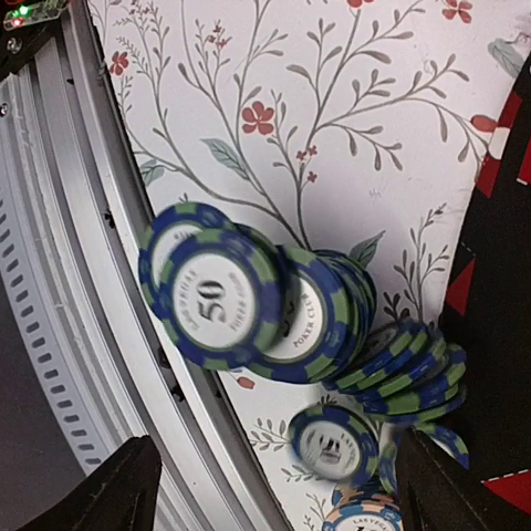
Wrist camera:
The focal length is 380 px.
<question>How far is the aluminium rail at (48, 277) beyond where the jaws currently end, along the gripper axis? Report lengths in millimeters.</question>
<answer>118 mm</answer>
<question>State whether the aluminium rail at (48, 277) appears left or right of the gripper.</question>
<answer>left</answer>
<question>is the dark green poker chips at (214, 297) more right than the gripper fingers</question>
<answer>nope</answer>
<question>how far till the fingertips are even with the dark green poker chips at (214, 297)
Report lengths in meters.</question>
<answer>0.024 m</answer>
